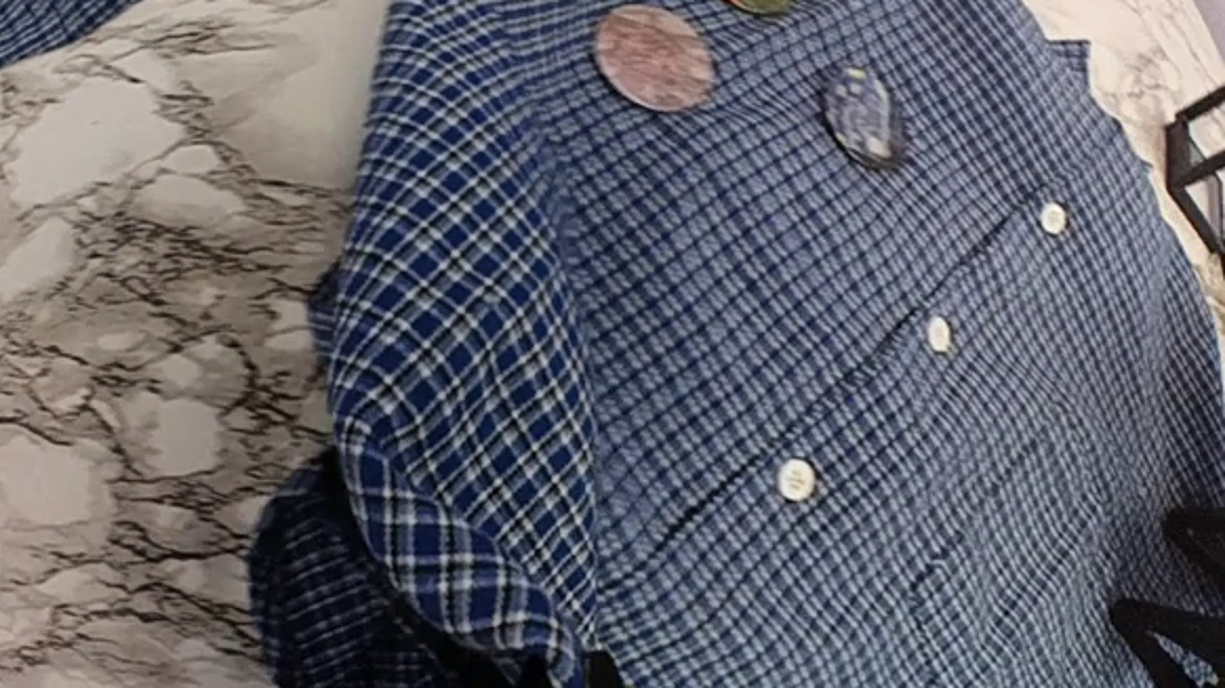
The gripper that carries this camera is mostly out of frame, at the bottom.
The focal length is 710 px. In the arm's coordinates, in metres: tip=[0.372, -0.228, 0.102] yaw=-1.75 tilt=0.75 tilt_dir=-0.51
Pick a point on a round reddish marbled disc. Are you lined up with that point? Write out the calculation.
Round reddish marbled disc: at (651, 53)
Going straight down, the gripper lands at: (476, 599)
Offset right in the picture ≈ 0.056 m
Offset up in the picture ≈ 0.171 m
Picture right, in the arm's axes = (cos(yaw), sin(yaw)) = (cos(-1.75), sin(-1.75)) = (-0.178, -0.984)
Picture up, in the arm's axes = (-sin(yaw), cos(yaw)) = (0.984, -0.178)
Move = offset right × picture right + offset up × picture up = 0.056 × (-0.178, -0.984) + 0.171 × (0.984, -0.178) = (0.158, -0.086) m
New position = tip + move = (0.372, -0.228) + (0.158, -0.086) = (0.530, -0.314) m
Length of the move = √(0.158² + (-0.086)²) = 0.180 m
Lined up (within 0.02 m)? 0.180 ≥ 0.02, so no
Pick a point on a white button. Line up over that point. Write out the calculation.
White button: at (796, 480)
Going straight down, the gripper lands at: (476, 599)
Offset right in the picture ≈ 0.098 m
Offset up in the picture ≈ 0.029 m
Picture right, in the arm's axes = (cos(yaw), sin(yaw)) = (cos(-1.75), sin(-1.75)) = (-0.178, -0.984)
Picture up, in the arm's axes = (-sin(yaw), cos(yaw)) = (0.984, -0.178)
Move = offset right × picture right + offset up × picture up = 0.098 × (-0.178, -0.984) + 0.029 × (0.984, -0.178) = (0.011, -0.102) m
New position = tip + move = (0.372, -0.228) + (0.011, -0.102) = (0.383, -0.330) m
Length of the move = √(0.011² + (-0.102)²) = 0.103 m
Lined up before moving (within 0.02 m)? 0.103 ≥ 0.02, so no
